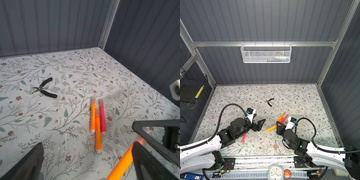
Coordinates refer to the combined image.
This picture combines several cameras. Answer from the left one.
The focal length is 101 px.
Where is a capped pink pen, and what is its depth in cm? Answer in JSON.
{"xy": [102, 116], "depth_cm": 34.5}
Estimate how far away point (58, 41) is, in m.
0.602
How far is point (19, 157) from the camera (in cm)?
23.2
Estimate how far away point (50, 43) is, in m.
0.579
